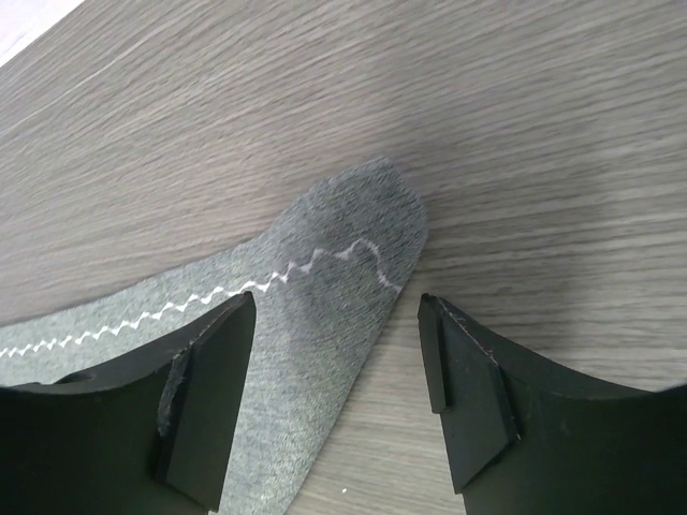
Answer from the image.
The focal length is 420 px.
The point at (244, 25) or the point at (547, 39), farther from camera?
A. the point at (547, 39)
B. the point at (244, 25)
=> B. the point at (244, 25)
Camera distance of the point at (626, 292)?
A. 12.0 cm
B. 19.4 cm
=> A. 12.0 cm
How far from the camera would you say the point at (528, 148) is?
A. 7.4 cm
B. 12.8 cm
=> B. 12.8 cm
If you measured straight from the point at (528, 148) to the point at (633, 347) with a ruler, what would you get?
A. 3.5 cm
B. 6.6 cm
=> B. 6.6 cm
